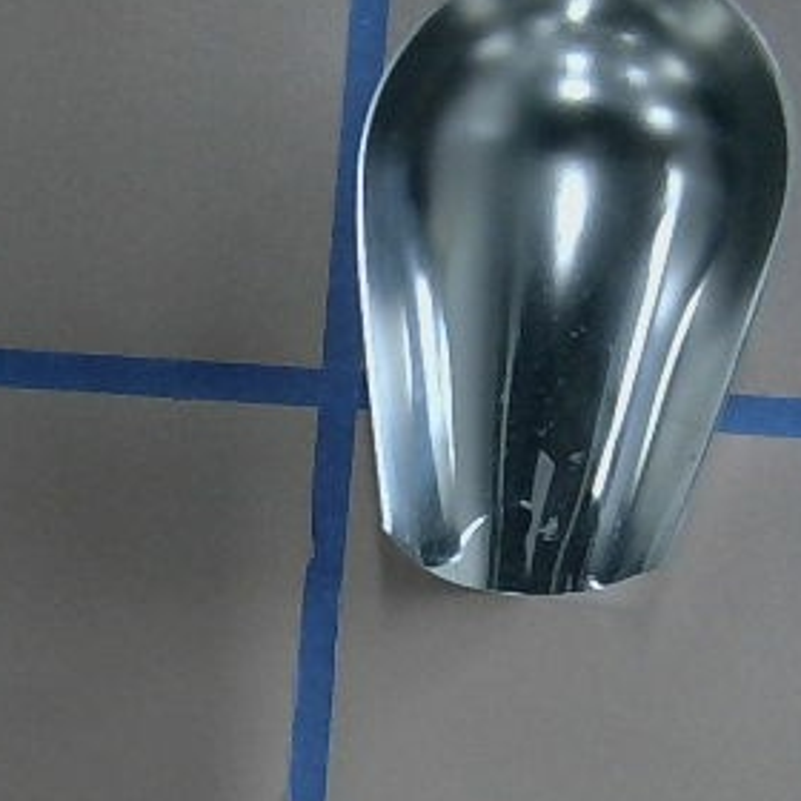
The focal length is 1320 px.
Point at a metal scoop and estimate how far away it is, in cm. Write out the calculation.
Location: (573, 150)
Edges: (361, 244), (770, 244)
Size in pixels = 770 − 361 = 409 px
Physical size ≈ 9.4 cm
Depth = focal length × physical size ÷ size in pixels = 1320 × 9.4 ÷ 409 = 30.3 cm
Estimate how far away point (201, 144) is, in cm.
34.7
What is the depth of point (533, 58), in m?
0.301
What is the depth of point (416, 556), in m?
0.329
